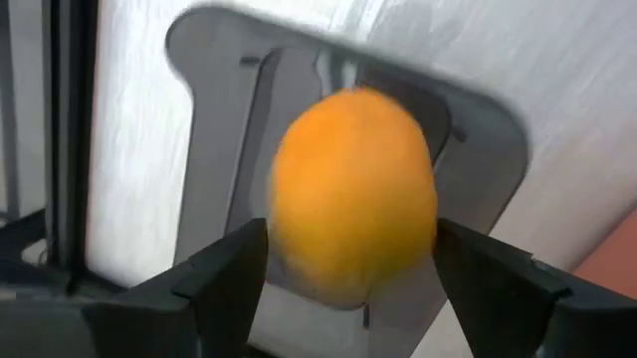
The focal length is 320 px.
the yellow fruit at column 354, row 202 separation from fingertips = 2.6 cm
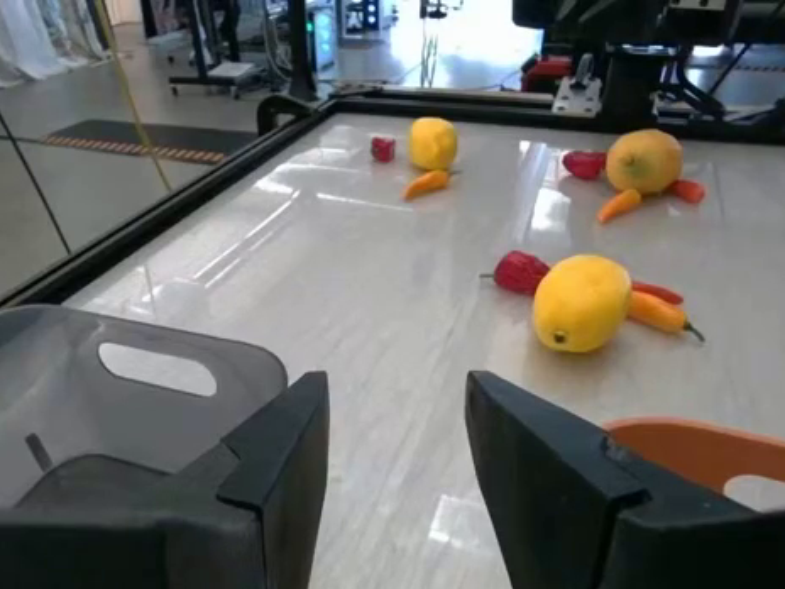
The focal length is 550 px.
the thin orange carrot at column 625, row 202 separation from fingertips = 43.1 cm
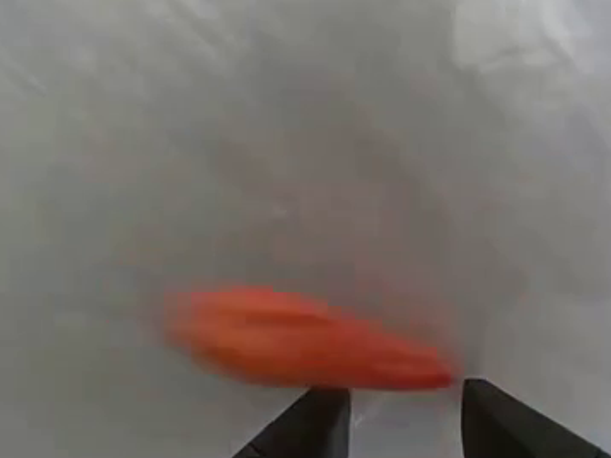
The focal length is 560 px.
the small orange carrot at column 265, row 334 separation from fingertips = 3.1 cm
